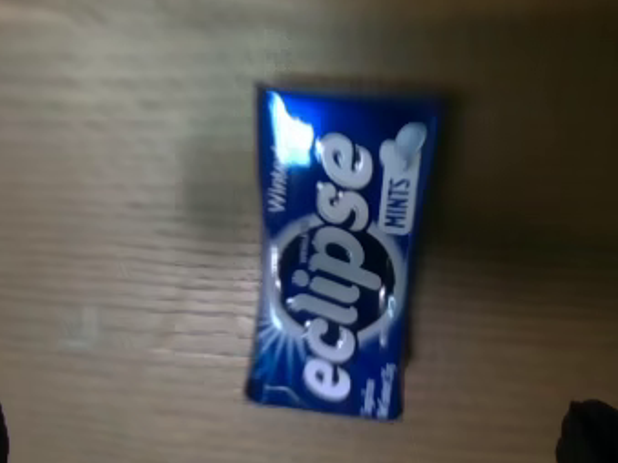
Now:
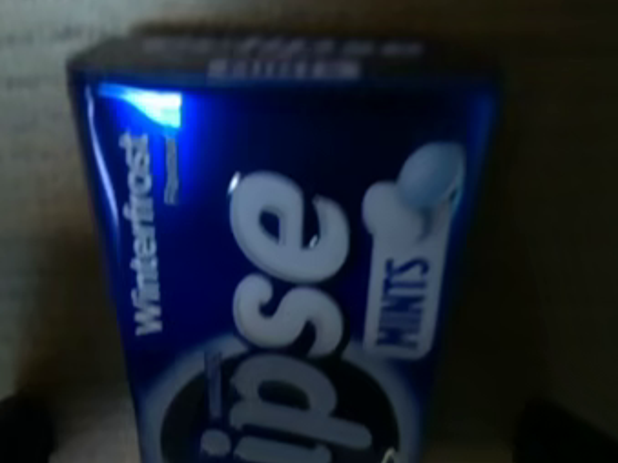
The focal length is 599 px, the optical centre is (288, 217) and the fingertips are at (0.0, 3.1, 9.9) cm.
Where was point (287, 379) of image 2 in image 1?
[340, 242]
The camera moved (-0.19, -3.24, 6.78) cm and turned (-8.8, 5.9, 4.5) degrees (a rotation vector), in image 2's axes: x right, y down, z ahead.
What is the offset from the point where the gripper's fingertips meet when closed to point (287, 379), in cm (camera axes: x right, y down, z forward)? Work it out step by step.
In image 1: (340, 242)
Lens distortion: small
Corrected for the turn = (340, 242) rotated by (8.8, -5.9, -4.5) degrees = (276, 148)
Parallax in y = 148 − 379 = -231 px
Pixels from centre = 148 − 217 = -69 px
Depth = (focal length × move down − pixels from centre × move ahead) ÷ parallax = (599 × (-3.24) − (-69) × 6.78) ÷ (-231) = (-1940.76 − (-467.82)) ÷ (-231) = -1472.94 ÷ (-231) = 6.4 cm
Right of the camera = (x − centre x) × depth ÷ focal length = (287 − 288) × 6.4 ÷ 599 = 0.0 cm
Down from the camera = (y − centre y) × depth ÷ focal length = (379 − 217) × 6.4 ÷ 599 = 1.7 cm
From the fingertips = (right, down, depth) − fingertips = (0.0, 1.7, 6.4) − (0.0, 3.1, 9.9) = (0.0, -1.4, -3.5) cm
If I closed now, would that point be between the fingertips? no
